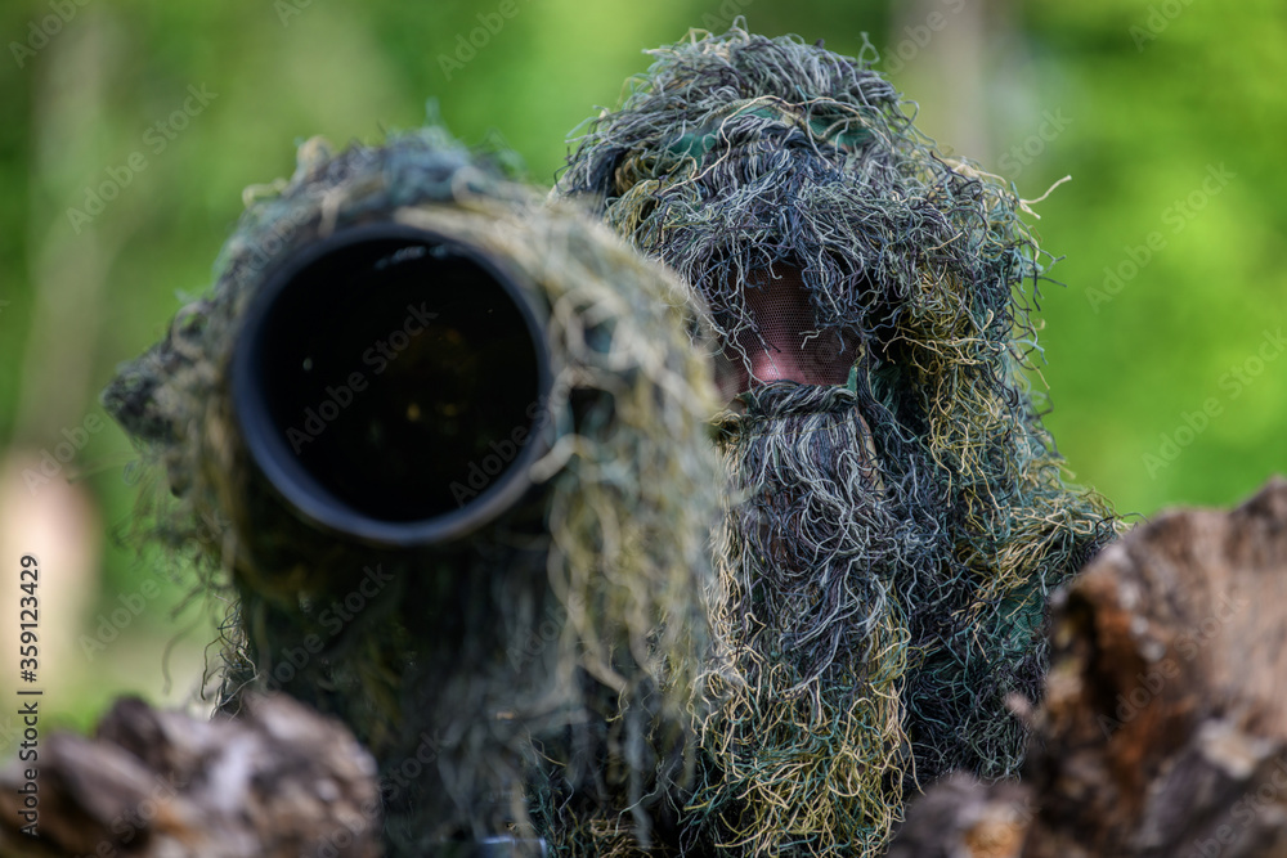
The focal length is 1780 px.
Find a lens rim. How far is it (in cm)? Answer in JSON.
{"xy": [290, 463], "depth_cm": 81.5}
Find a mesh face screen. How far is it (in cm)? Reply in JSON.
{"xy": [783, 338], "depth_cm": 114.5}
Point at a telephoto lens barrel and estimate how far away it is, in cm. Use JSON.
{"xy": [394, 383], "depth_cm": 90.3}
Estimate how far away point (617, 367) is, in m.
0.807
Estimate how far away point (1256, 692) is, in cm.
82.0
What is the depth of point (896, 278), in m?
1.136
